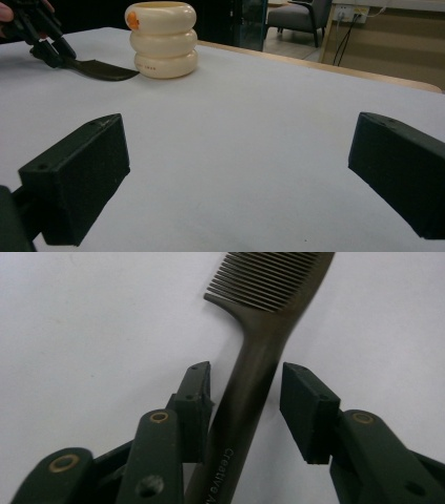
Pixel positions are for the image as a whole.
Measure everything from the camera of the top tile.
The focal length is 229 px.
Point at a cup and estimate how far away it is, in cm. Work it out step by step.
Position in the image: (162, 39)
Opposite edges: (130, 41), (196, 38)
Span in pixels = sqrt((196 - 130)^2 + (41 - 38)^2) = 66 px
Physical span ≈ 9.7 cm
Depth = focal length * physical span / span in pixels = 229 * 9.7 / 66 = 33.7 cm
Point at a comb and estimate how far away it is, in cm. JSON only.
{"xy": [102, 69], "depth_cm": 37.9}
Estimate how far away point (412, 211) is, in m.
0.069
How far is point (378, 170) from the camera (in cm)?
8.1
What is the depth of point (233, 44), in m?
1.649
